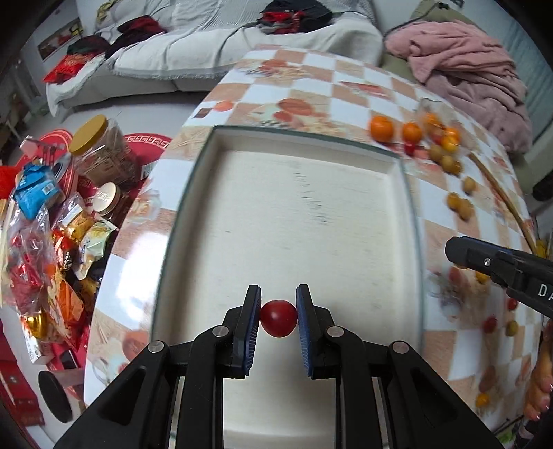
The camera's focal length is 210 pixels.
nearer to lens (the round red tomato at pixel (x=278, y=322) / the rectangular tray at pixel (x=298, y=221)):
The round red tomato.
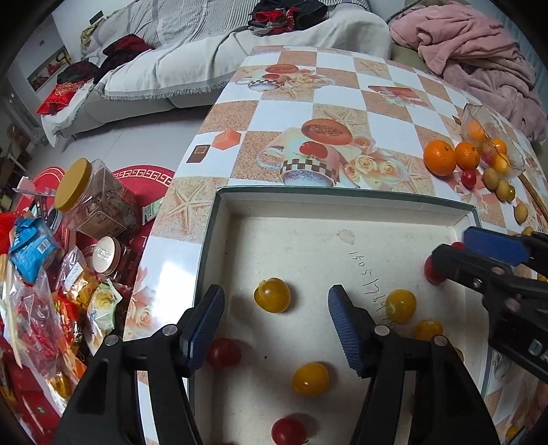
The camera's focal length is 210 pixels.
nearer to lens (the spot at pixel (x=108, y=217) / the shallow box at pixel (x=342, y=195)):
The shallow box at pixel (x=342, y=195).
